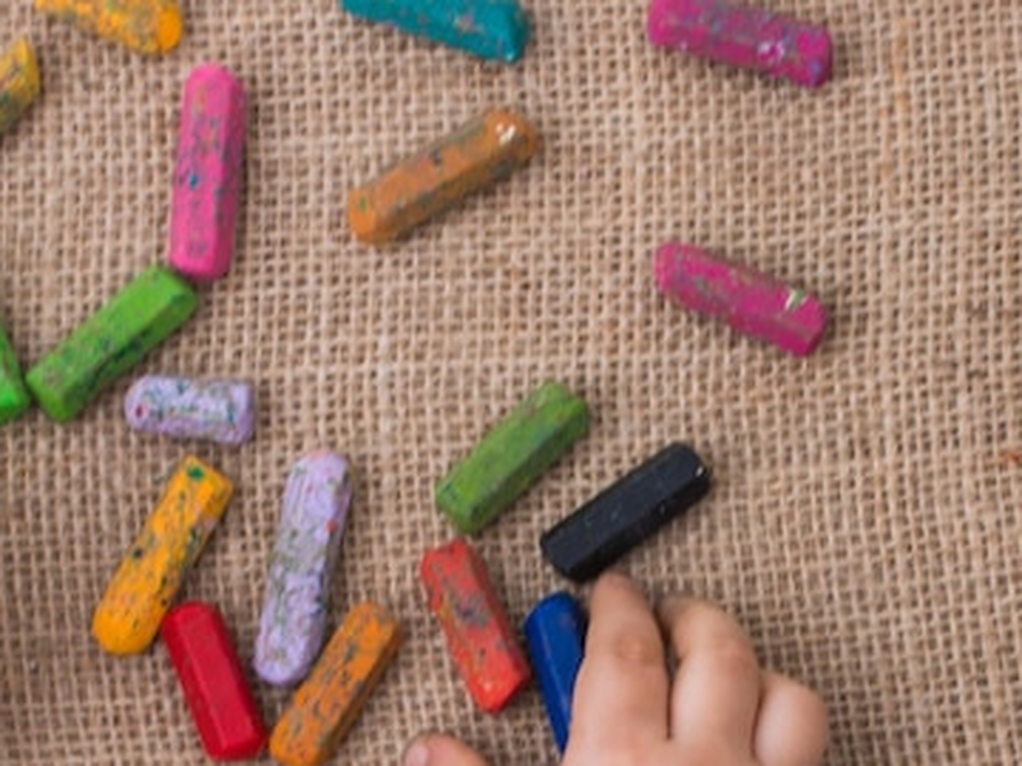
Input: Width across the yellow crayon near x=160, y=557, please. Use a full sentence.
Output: Width-wise, the yellow crayon near x=160, y=557 comes in at 1.1 centimetres.
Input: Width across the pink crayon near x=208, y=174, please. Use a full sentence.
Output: Width-wise, the pink crayon near x=208, y=174 comes in at 1.2 centimetres.
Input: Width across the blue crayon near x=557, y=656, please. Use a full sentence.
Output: Width-wise, the blue crayon near x=557, y=656 comes in at 1.0 centimetres.
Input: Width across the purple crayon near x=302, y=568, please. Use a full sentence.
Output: Width-wise, the purple crayon near x=302, y=568 comes in at 1.3 centimetres.
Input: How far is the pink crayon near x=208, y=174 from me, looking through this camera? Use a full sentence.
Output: From the viewpoint of this photo, the pink crayon near x=208, y=174 is 57.6 centimetres away.
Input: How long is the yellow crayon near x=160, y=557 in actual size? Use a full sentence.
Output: Lengthwise, the yellow crayon near x=160, y=557 comes in at around 4.0 centimetres.
